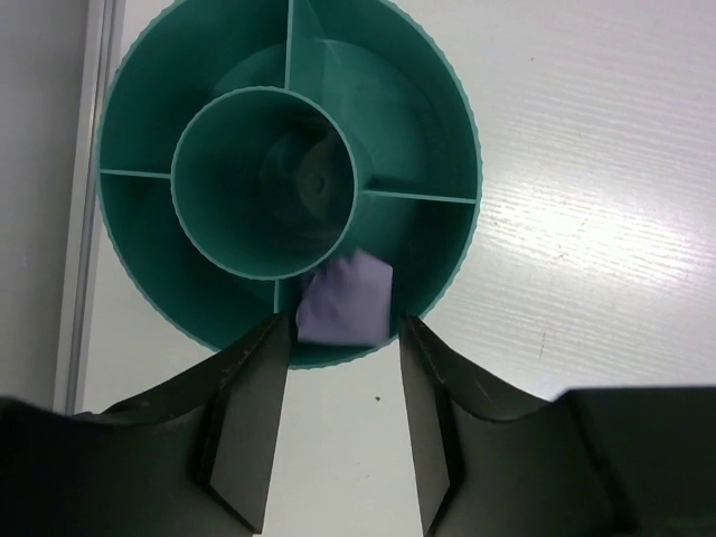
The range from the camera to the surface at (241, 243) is 7.0 inches.
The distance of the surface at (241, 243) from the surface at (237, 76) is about 3.9 inches.
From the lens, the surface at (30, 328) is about 13.5 inches away.
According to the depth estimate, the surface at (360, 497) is 11.7 inches from the camera.
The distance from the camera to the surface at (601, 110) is 9.3 inches.
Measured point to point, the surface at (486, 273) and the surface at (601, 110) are 4.3 inches apart.
